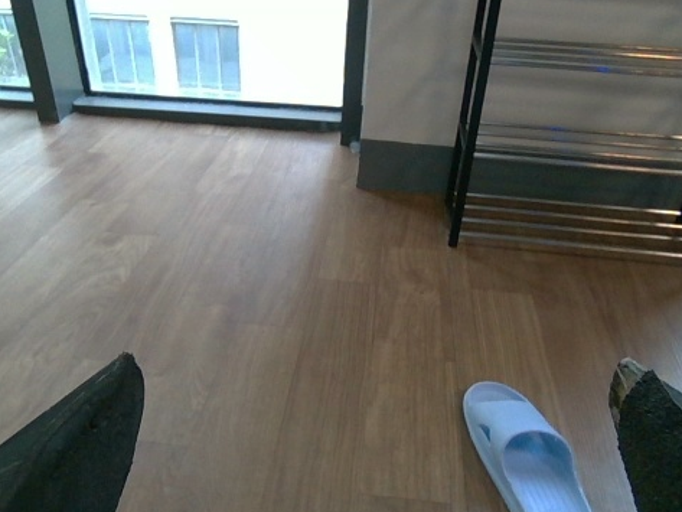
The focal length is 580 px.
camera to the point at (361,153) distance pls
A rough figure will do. Around 124cm
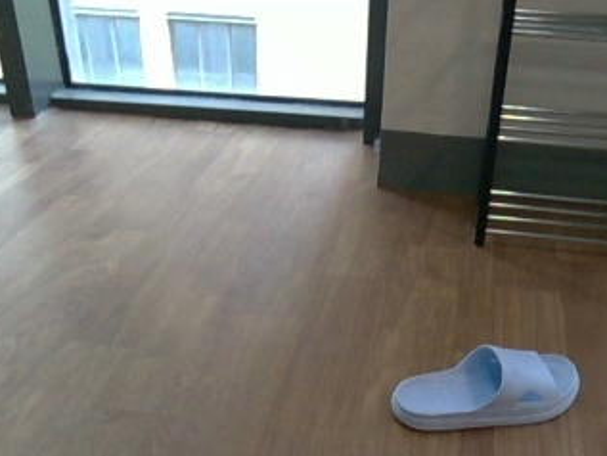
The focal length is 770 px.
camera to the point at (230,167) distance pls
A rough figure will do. Around 164cm
